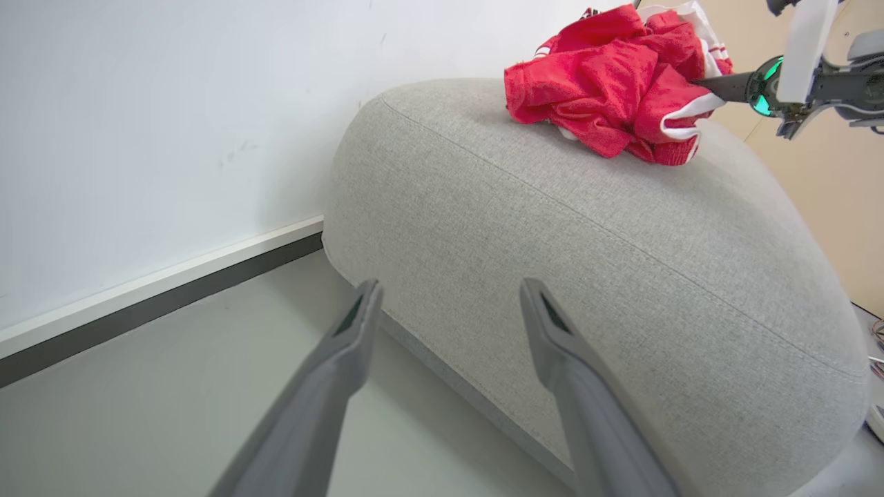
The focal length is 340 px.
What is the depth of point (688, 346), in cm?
24.2
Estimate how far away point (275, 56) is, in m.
0.379
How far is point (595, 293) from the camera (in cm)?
26.5
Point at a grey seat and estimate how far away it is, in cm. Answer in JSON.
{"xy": [477, 204], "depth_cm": 30.3}
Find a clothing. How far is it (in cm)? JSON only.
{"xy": [603, 83], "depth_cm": 28.8}
